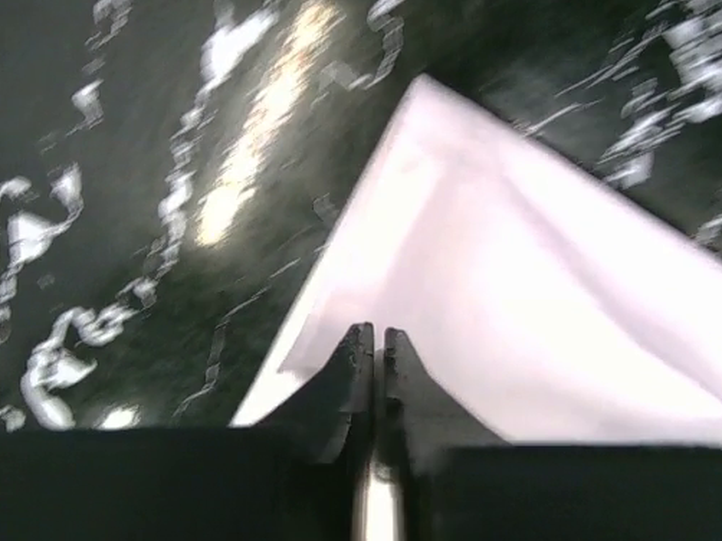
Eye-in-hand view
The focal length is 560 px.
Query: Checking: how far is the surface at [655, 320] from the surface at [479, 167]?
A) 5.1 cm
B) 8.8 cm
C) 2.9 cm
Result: B
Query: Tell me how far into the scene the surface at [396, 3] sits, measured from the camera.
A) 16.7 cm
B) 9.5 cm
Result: A
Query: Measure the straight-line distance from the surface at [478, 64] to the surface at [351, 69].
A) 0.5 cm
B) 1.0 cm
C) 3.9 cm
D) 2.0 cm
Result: C
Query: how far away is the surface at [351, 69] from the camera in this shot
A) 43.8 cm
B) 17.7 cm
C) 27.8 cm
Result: B
